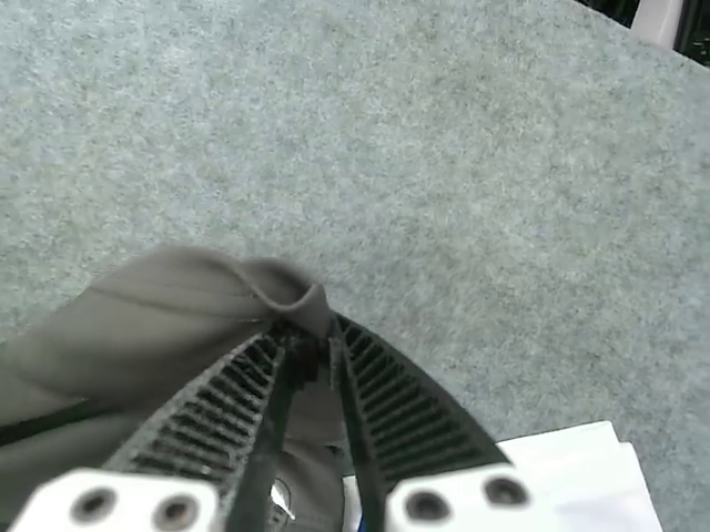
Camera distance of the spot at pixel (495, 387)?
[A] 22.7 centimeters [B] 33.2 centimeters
A
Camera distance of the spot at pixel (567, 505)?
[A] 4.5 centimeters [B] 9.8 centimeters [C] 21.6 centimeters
C
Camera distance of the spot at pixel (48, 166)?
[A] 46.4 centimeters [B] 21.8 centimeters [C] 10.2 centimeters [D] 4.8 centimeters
B
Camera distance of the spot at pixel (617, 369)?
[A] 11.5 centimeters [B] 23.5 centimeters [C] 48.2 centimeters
B
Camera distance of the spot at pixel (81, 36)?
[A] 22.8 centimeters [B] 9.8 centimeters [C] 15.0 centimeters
A
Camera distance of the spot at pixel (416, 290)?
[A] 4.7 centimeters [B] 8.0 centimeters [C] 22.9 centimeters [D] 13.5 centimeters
C
